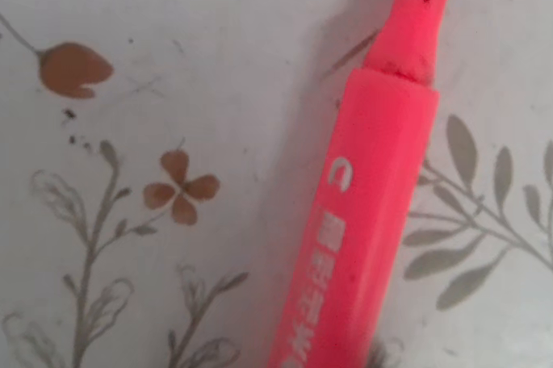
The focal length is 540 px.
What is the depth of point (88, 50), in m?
0.093
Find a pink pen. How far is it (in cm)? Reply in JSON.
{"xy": [380, 135], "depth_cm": 8.4}
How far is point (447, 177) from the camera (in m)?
0.097
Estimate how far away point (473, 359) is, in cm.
9.9
